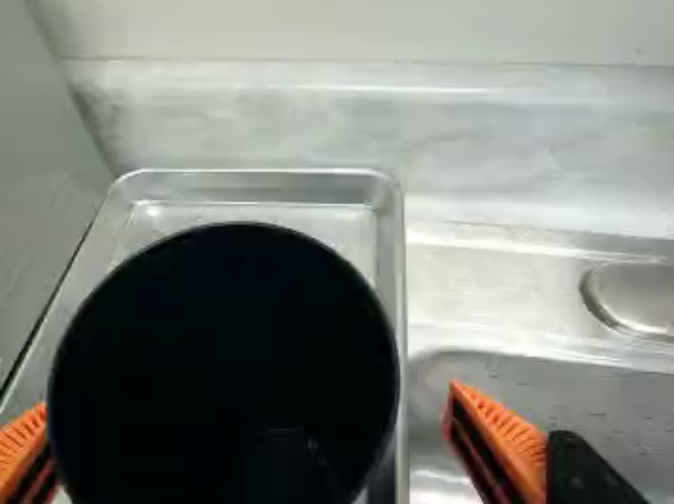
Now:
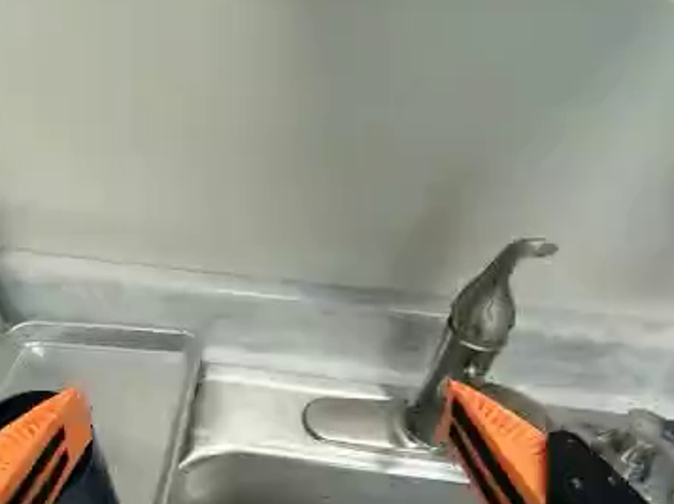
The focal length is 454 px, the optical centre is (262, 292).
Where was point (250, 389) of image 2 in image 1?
[488, 257]
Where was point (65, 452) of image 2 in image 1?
moved
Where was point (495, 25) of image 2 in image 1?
out of view
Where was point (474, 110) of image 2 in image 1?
out of view
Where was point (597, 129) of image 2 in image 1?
out of view
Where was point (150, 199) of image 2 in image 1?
out of view
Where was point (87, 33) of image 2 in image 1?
out of view
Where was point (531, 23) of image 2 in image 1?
out of view
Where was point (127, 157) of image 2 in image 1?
out of view
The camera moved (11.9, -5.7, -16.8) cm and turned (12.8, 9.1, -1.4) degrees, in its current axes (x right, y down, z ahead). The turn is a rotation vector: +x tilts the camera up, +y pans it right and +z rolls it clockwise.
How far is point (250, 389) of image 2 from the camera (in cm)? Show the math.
Same point in image 1: (488, 257)
Lens distortion: small
Without the rotation = (488, 257) rotated by (-12.8, -9.1, 1.4) degrees = (405, 363)
Parallax in x = 405 - 250 = 155 px
Pixels from centre = 405 - 262 = 143 px
Depth = (focal length × move right - pixels from centre × move ahead) / parallax = (454 × 11.9 - 143 × (-16.8)) / 155 = (5402.6 - (-2402.4)) / 155 = 7805 / 155 = 50.4 cm
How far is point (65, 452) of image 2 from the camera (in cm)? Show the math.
Same point in image 1: it moved, so can't triangulate
Depth ≈ 16.6 cm
